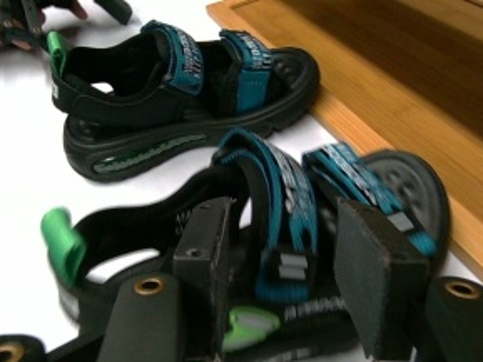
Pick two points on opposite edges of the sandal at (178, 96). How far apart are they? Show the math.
Actual size ≈ 16.9 cm
Endpoints: (60, 108), (317, 82)
Size in the image = √((317 - 60)² + (108 - 82)²) = 258 px
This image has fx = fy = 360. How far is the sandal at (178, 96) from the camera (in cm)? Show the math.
Depth = focal length × actual size / size in the image = 360 × 16.9 / 258 = 23.6 cm
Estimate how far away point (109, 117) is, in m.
0.221
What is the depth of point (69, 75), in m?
0.206
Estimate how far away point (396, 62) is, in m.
0.300
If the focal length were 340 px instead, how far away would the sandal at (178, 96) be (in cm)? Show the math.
Depth = focal length × actual size / size in the image = 340 × 16.9 / 258 = 22.3 cm
